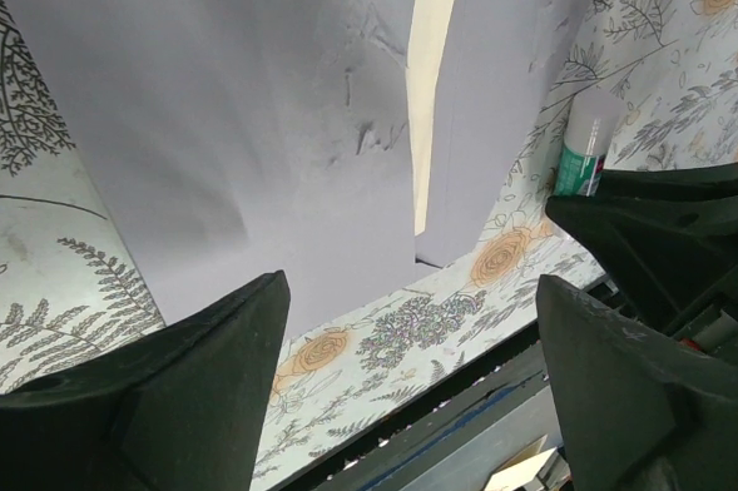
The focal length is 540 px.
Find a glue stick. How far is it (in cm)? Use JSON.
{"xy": [599, 109], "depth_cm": 22.5}
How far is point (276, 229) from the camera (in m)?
0.17
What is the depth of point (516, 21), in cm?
17.6
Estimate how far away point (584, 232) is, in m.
0.25
